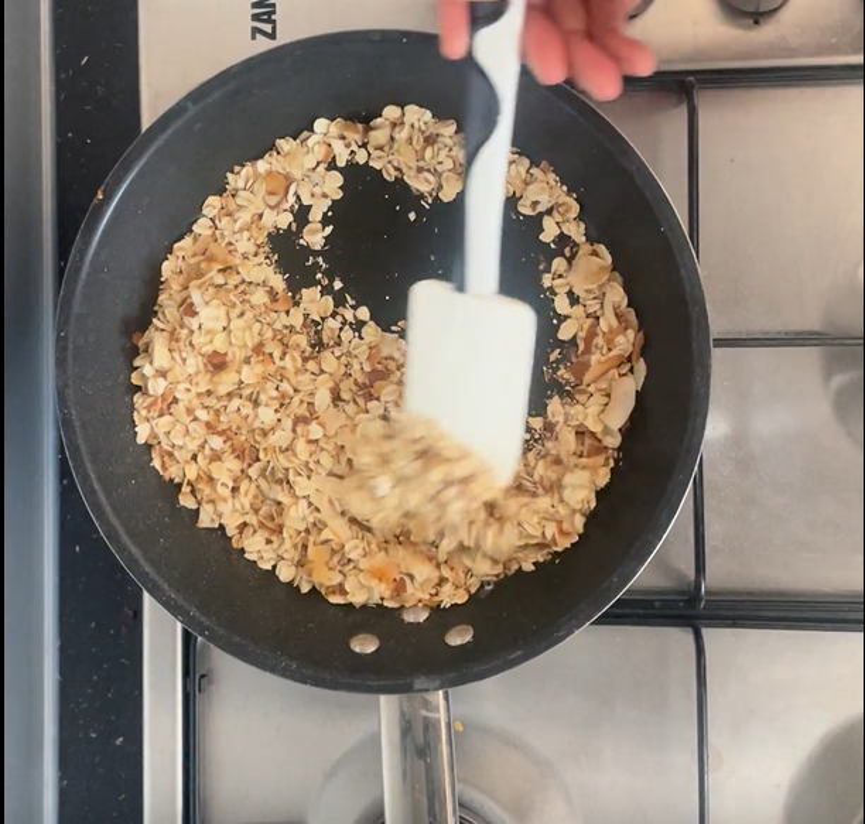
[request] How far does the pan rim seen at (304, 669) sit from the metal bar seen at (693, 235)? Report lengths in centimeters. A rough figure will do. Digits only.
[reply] 25
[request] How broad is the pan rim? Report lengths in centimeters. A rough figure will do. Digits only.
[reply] 27
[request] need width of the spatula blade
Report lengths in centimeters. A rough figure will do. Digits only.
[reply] 6
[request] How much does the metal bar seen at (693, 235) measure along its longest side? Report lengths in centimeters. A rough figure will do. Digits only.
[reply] 23
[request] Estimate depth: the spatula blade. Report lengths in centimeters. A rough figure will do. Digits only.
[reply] 62
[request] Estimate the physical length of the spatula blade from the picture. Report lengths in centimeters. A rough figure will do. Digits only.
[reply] 9
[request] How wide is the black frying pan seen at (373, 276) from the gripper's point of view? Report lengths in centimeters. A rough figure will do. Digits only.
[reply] 28
